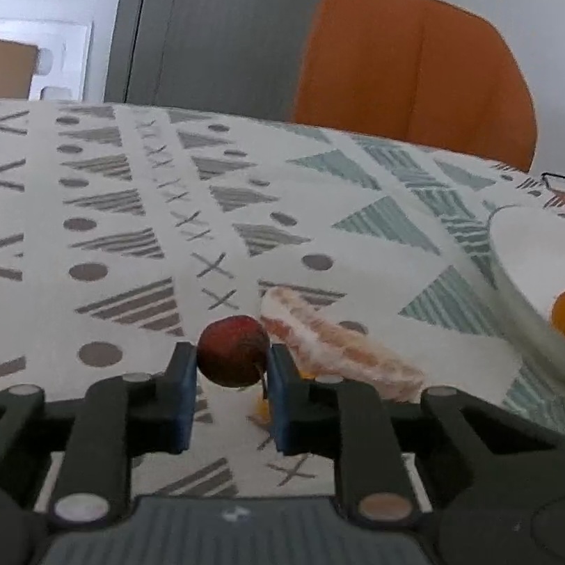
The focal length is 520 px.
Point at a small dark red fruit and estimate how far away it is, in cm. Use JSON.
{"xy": [234, 345], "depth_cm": 14.1}
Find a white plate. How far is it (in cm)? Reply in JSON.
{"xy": [543, 254], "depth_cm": 34.9}
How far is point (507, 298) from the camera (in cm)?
27.2
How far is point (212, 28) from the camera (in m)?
1.552
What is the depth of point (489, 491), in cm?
5.8
